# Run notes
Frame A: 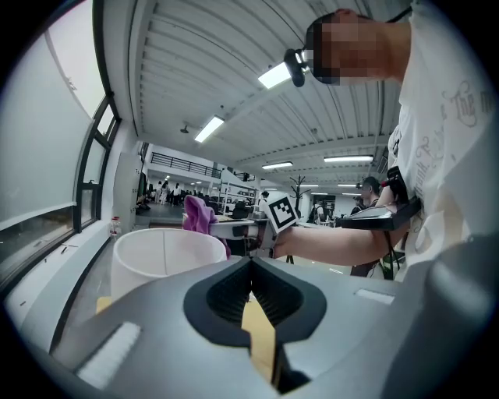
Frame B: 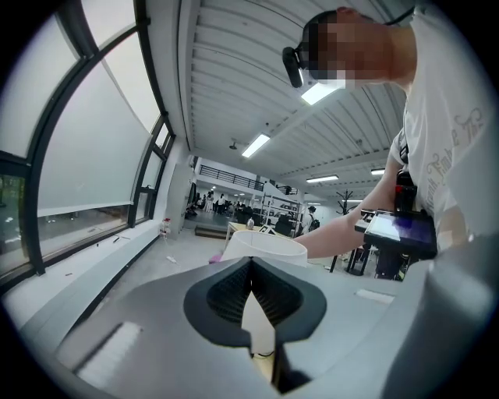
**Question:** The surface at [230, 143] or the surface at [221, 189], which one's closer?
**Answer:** The surface at [230, 143]

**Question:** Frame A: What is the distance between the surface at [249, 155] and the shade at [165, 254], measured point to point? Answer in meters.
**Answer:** 4.3 m

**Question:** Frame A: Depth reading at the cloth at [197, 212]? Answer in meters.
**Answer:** 0.2 m

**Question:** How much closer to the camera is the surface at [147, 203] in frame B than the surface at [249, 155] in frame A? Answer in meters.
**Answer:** 1.9 m

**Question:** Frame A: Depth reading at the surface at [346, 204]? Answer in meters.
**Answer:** 4.3 m

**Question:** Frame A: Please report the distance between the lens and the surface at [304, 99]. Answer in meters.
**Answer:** 1.4 m

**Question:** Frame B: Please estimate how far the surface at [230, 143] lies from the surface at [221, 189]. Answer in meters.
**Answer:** 2.2 m

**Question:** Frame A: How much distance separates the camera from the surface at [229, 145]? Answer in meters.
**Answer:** 3.5 m

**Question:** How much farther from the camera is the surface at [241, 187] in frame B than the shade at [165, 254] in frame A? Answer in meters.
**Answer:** 4.7 m

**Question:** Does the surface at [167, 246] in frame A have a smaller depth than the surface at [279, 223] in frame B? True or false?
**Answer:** True

